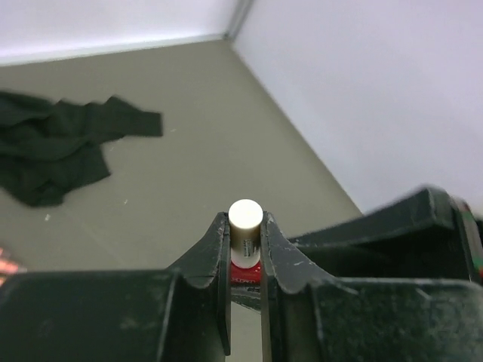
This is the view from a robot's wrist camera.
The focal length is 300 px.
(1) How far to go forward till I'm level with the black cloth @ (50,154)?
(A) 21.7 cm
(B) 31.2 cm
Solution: A
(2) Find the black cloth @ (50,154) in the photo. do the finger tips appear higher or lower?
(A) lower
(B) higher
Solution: A
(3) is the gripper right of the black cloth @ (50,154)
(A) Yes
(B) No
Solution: A
